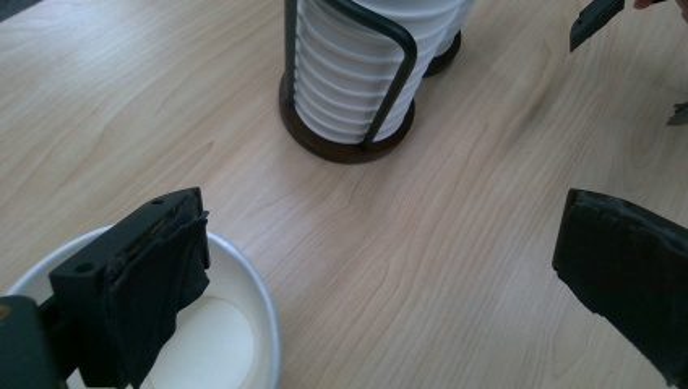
Q: distance between the spot at (289, 269) and the single white cup at (236, 341), in millimetres?
Answer:
52
Kindly provide the distance between the spot at (215, 190) and the spot at (432, 117). Use millimetres.
Answer:
181
Estimate how far from the lens the single white cup at (236, 341) is. Use millimetres.
Answer:
207
